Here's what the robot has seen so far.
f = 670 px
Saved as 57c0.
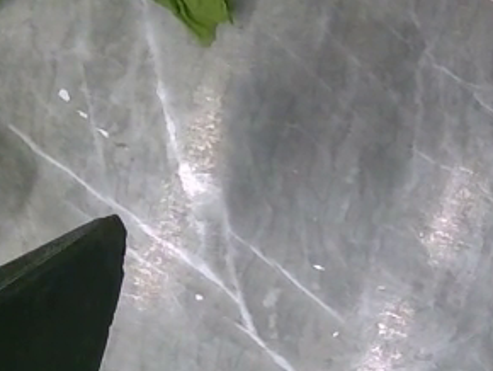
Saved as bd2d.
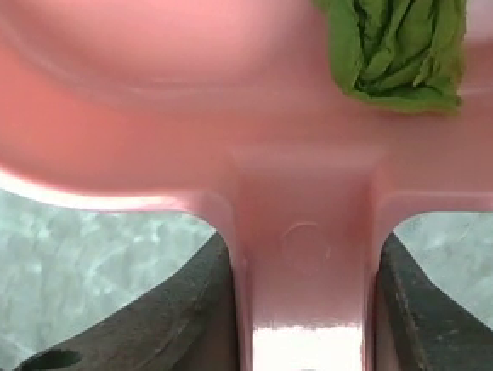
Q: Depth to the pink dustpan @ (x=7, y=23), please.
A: The camera is 13.2 centimeters from the pink dustpan @ (x=7, y=23).
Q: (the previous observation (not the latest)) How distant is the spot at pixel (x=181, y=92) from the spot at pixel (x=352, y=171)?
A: It comes to 7.3 centimeters.
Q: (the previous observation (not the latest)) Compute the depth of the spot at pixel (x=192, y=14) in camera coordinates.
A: The camera is 24.5 centimeters from the spot at pixel (x=192, y=14).
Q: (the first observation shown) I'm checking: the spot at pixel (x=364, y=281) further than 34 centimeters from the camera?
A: No.
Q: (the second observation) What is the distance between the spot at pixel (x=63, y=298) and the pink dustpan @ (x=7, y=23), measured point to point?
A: They're about 15.0 centimeters apart.
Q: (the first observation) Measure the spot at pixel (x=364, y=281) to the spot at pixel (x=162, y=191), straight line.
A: 8.9 centimeters or so.
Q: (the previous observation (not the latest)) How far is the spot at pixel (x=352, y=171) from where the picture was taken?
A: The spot at pixel (x=352, y=171) sits about 26.0 centimeters away.
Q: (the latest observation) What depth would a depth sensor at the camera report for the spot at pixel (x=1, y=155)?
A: The spot at pixel (x=1, y=155) sits about 11.5 centimeters away.
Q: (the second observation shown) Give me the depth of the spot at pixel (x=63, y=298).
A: Approximately 26.2 centimeters.
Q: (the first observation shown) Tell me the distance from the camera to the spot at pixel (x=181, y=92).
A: Estimated at 26.2 centimeters.
